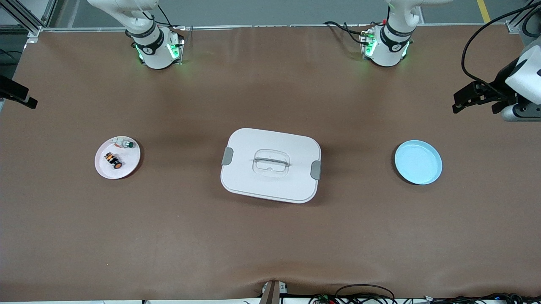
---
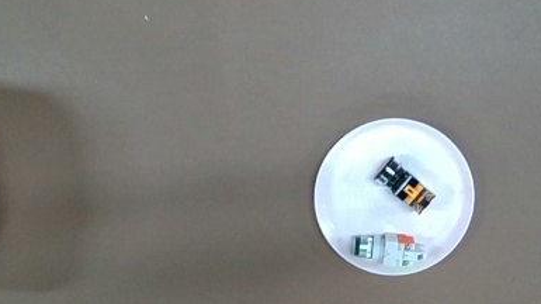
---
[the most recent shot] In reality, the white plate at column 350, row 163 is 19 centimeters wide.
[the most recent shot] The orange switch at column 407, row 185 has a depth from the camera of 61 centimeters.
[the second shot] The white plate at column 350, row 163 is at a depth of 65 centimeters.
